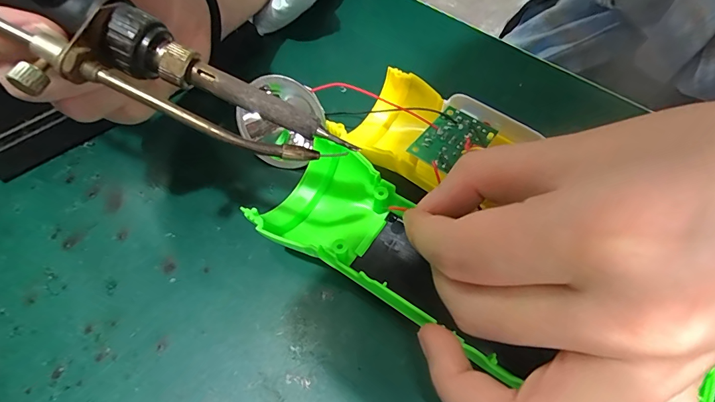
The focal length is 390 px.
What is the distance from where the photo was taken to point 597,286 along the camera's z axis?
0.082 meters

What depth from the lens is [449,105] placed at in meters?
0.176

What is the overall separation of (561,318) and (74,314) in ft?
0.588

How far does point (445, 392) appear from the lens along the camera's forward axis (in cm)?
11.0

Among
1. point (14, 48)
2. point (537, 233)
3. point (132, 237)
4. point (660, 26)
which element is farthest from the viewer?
point (660, 26)

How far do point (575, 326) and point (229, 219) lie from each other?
0.145m

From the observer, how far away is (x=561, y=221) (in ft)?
0.281

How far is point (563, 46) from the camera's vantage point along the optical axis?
362mm

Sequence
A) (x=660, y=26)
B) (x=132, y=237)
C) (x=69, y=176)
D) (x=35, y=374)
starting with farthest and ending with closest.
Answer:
(x=660, y=26)
(x=69, y=176)
(x=132, y=237)
(x=35, y=374)

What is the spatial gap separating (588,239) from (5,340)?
20.9cm

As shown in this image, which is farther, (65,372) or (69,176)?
(69,176)

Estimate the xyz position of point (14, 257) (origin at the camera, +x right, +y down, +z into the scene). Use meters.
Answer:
(-0.156, 0.026, 0.176)

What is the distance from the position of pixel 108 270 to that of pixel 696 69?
1.056 feet

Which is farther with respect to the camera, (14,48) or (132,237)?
(132,237)

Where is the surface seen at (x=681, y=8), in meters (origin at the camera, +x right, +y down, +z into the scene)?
(0.173, -0.103, 0.208)

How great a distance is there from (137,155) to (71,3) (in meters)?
0.106

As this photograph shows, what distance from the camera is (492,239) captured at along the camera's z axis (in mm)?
97

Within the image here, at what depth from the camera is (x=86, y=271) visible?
0.171 metres

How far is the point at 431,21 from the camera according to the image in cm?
27.5

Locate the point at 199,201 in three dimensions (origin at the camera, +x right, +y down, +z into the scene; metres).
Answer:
(-0.077, 0.000, 0.189)

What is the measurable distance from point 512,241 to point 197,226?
0.143 m

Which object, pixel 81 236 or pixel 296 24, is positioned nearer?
pixel 81 236

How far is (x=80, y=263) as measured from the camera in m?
0.173
